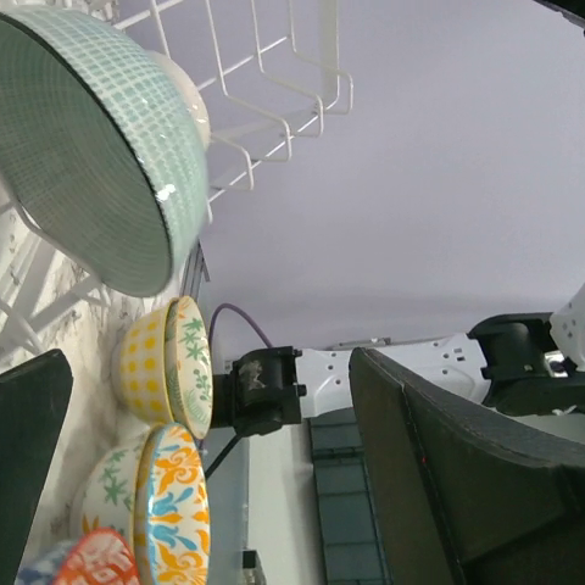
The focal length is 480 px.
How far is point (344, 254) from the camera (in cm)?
78.6
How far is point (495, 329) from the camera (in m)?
0.504
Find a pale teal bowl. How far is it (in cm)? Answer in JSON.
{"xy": [110, 204], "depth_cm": 19.5}
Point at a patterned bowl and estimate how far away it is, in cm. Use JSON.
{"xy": [188, 360], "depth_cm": 46.0}
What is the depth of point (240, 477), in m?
0.971
